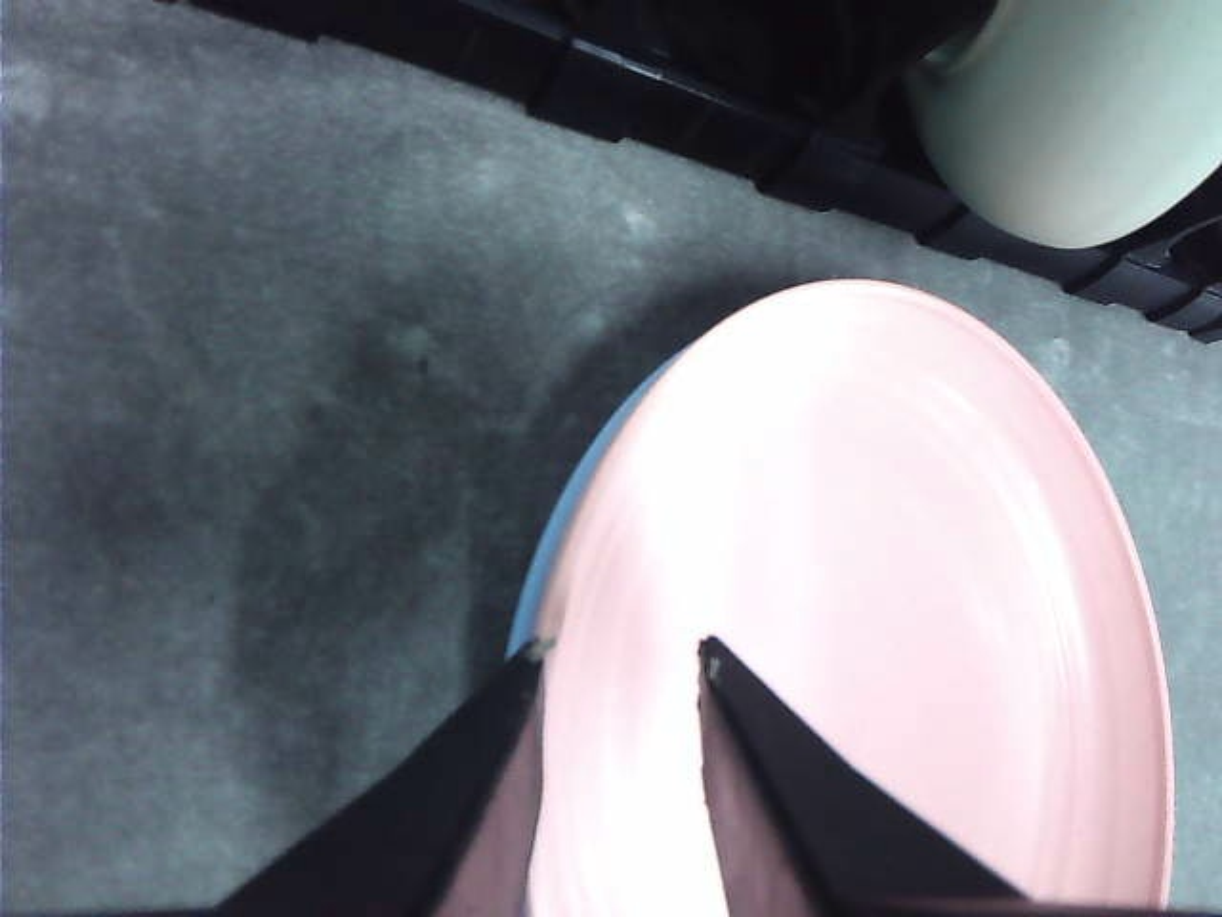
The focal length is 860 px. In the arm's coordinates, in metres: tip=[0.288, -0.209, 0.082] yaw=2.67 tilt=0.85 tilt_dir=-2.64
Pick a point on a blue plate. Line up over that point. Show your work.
Blue plate: pixel (547, 554)
Where the gripper would land: (469, 687)
Offset right in the image: about -0.004 m
Offset up in the image: about 0.019 m
Image right, in the arm's axes = (cos(yaw), sin(yaw)) = (cos(2.67), sin(2.67)) = (-0.891, 0.454)
Image up, in the arm's axes = (-sin(yaw), cos(yaw)) = (-0.454, -0.891)
Move = offset right * image right + offset up * image up = -0.004 * (-0.891, 0.454) + 0.019 * (-0.454, -0.891) = (-0.005, -0.019) m
New position = tip + move = (0.288, -0.209) + (-0.005, -0.019) = (0.283, -0.228) m
Distance to move = sqrt((-0.005)^2 + (-0.019)^2) = 0.01965 m
Lined up to begin with (within 0.02 m)? 0.01965 < 0.02, so yes
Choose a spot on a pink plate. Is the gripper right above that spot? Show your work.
Pink plate: pixel (860, 574)
Where the gripper would land: (469, 687)
Offset right in the image: about 0.098 m
Offset up in the image: about 0.030 m
Image right, in the arm's axes = (cos(yaw), sin(yaw)) = (cos(2.67), sin(2.67)) = (-0.891, 0.454)
Image up, in the arm's axes = (-sin(yaw), cos(yaw)) = (-0.454, -0.891)
Move = offset right * image right + offset up * image up = 0.098 * (-0.891, 0.454) + 0.030 * (-0.454, -0.891) = (-0.101, 0.018) m
New position = tip + move = (0.288, -0.209) + (-0.101, 0.018) = (0.187, -0.191) m
Distance to move = sqrt((-0.101)^2 + 0.018^2) = 0.103 m
Lined up (within 0.02 m)? 0.103 >= 0.02, so no
